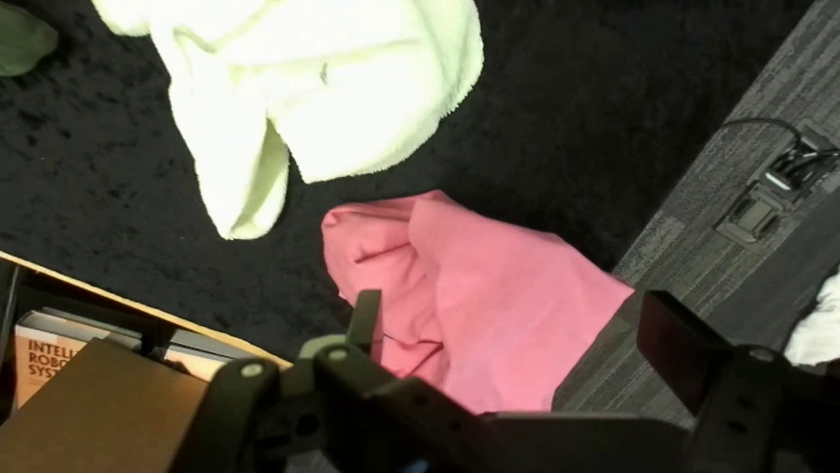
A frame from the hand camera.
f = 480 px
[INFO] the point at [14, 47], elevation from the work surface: 0.03 metres
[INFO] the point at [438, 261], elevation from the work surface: 0.05 metres
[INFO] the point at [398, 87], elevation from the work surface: 0.06 metres
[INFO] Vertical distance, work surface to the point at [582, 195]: 0.00 metres
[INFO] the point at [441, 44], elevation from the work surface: 0.05 metres
